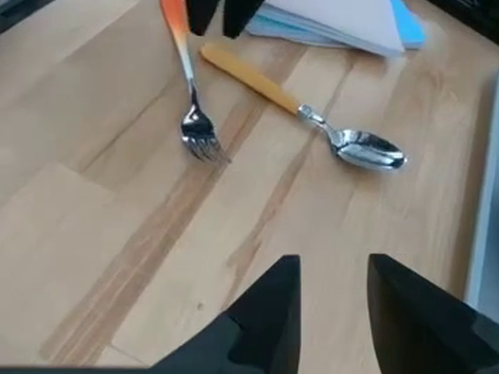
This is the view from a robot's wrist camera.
Question: in this photo, which way does the shiny silver spoon bowl seen at <357, 146> have to slide to end up at the fork seen at <197, 131>: right or left?
Answer: left

Question: In the direction the gripper is pointing, would moving 0.38 m take the fingertips beyond the shiny silver spoon bowl seen at <357, 146>? Answer yes or no.
Answer: yes

